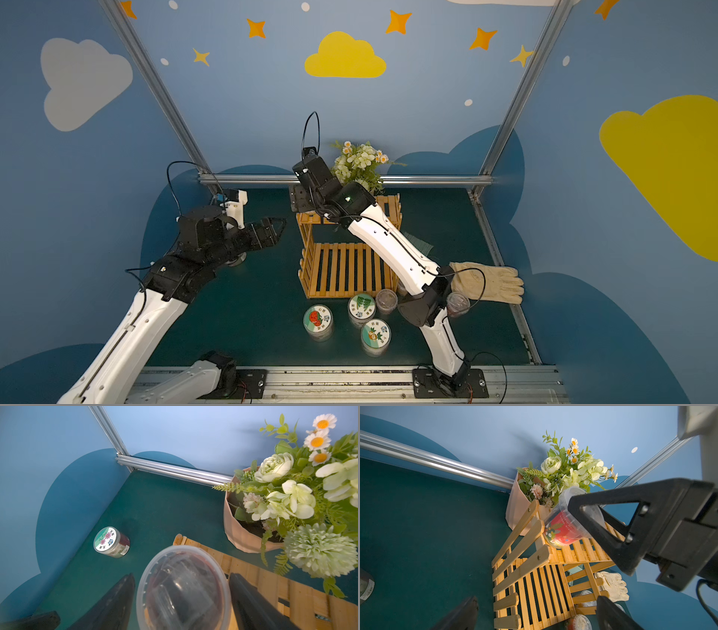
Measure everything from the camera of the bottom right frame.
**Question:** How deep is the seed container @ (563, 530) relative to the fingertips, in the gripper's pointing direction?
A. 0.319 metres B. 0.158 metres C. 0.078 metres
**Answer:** C. 0.078 metres

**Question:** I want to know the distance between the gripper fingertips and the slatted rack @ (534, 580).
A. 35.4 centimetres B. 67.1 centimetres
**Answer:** A. 35.4 centimetres

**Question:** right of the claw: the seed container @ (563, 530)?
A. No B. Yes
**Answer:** B. Yes

